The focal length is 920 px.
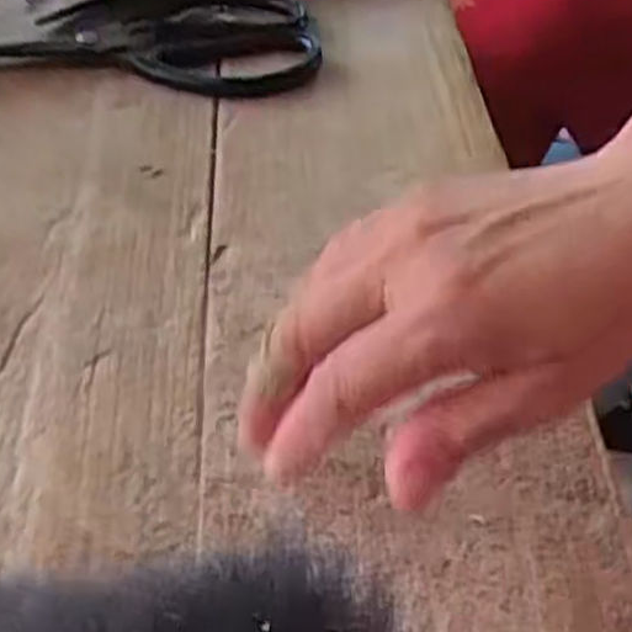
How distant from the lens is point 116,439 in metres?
0.33

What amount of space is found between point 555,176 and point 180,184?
0.22 meters

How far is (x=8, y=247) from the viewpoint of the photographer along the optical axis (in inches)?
16.20

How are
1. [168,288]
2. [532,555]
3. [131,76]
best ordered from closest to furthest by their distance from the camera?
[532,555], [168,288], [131,76]

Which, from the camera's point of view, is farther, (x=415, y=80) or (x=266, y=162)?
(x=415, y=80)

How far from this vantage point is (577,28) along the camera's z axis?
1.04m

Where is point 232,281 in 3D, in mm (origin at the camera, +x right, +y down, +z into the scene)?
(-36, -15, 397)

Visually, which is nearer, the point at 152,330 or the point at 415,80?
the point at 152,330

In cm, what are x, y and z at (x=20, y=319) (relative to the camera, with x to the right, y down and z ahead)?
(-12.3, 0.2, 37.8)

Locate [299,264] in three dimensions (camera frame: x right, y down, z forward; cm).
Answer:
(-0.7, -2.3, 40.3)

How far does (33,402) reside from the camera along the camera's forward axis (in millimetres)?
347

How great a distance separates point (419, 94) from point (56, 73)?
200mm

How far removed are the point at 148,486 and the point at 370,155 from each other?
21.6 cm

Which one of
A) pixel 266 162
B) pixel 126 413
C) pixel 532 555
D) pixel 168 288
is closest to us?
pixel 532 555

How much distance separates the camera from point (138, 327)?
0.38 meters

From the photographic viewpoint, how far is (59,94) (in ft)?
1.62

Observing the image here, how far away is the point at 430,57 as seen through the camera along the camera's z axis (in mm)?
539

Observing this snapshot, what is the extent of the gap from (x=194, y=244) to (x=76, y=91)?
14.0 cm

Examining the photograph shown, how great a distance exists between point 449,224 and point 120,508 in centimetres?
14.8

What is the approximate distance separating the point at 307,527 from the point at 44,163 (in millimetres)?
249

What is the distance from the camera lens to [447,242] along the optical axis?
0.838 ft

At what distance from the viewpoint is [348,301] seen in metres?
0.27

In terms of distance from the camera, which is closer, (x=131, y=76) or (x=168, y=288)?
(x=168, y=288)
